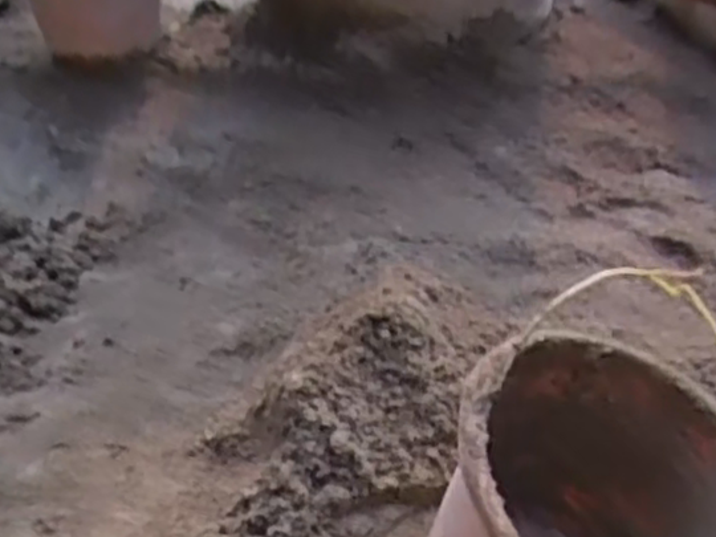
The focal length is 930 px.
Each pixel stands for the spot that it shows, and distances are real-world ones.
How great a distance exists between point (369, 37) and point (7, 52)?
0.699 metres

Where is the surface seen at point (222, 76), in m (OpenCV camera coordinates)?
(-0.231, -0.329, 1.614)

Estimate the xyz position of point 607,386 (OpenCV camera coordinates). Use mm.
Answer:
(212, 100, 779)

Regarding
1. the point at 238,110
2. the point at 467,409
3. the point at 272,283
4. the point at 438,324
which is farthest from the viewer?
the point at 238,110

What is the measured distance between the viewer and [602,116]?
140.6 cm

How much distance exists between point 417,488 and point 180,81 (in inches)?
41.43

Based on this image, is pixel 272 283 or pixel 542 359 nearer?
pixel 542 359

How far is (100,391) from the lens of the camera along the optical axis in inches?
40.02

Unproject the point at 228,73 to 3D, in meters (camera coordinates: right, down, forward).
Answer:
(-0.218, -0.330, 1.599)

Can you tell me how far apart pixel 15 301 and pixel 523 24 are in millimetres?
986

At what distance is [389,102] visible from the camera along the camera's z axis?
1501 millimetres

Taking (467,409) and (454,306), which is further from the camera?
(454,306)

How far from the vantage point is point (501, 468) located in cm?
81.5

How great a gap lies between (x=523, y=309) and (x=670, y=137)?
0.467 meters

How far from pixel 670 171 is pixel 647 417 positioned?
0.629 metres

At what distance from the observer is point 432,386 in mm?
866

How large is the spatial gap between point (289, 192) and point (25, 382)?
0.452 m

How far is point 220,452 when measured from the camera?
895 millimetres

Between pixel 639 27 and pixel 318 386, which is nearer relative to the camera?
pixel 318 386

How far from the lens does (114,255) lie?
128.4 cm

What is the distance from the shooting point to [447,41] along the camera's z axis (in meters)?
1.547

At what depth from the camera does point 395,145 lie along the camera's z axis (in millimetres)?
1431

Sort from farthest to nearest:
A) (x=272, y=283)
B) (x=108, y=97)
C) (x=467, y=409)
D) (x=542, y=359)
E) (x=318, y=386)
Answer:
(x=108, y=97) → (x=272, y=283) → (x=318, y=386) → (x=542, y=359) → (x=467, y=409)
